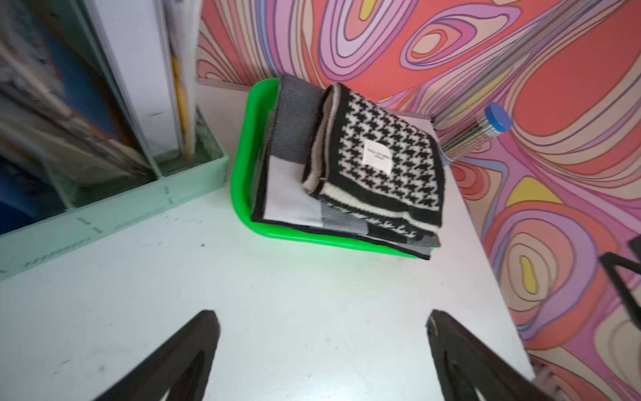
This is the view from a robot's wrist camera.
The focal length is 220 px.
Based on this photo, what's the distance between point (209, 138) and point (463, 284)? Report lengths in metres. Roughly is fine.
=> 0.62 m
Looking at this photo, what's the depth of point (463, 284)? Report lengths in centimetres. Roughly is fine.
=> 55 cm
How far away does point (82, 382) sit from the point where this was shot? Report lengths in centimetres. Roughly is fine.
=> 24 cm
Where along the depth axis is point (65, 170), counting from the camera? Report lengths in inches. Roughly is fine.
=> 10 in
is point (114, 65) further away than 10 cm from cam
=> yes
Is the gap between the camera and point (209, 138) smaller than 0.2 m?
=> no
